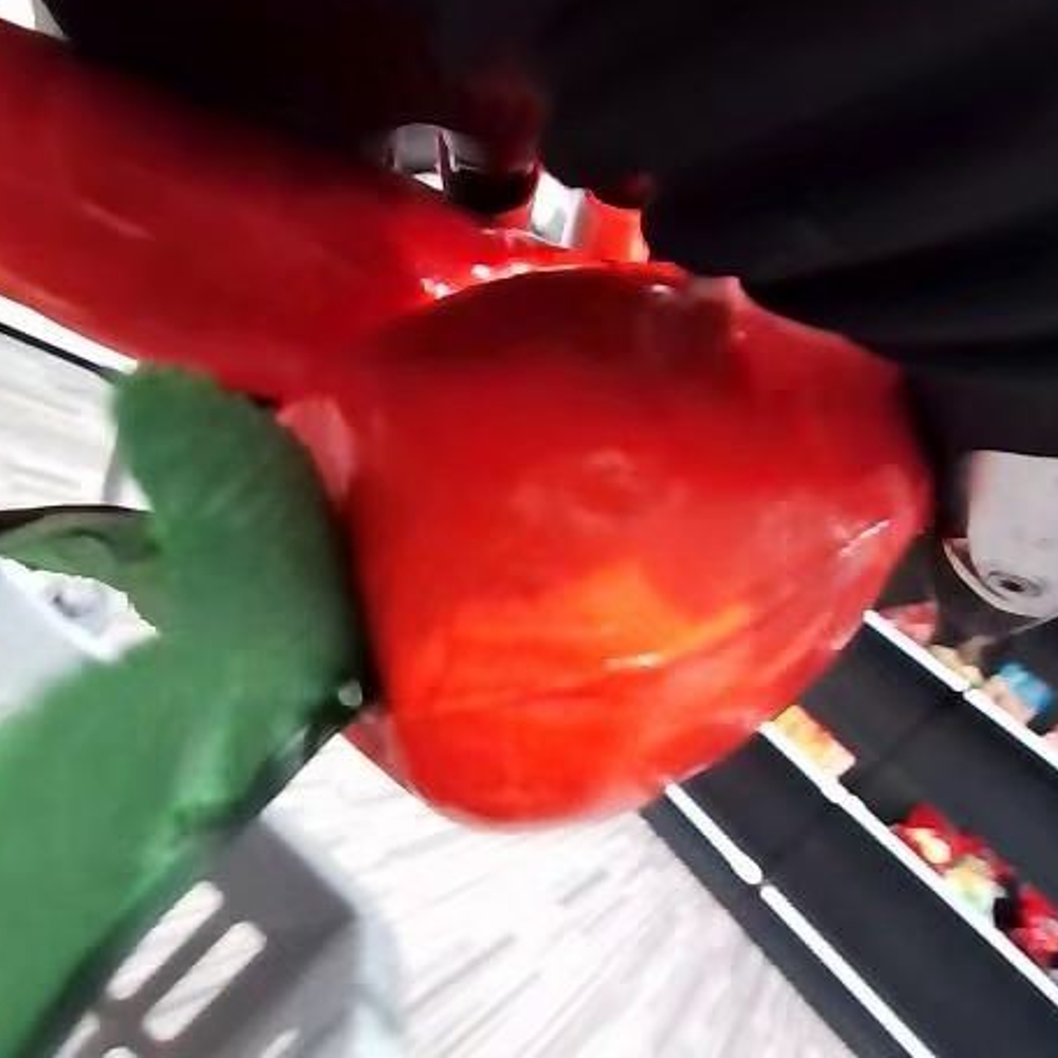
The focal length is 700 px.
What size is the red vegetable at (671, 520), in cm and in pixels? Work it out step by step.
Actual size ≈ 6.2 cm
Edges: (364, 590), (916, 465)
Size in the image = √((916 - 364)² + (590 - 465)²) = 566 px
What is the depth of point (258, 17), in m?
0.069
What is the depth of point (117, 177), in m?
0.082
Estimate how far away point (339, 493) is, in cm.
7.6
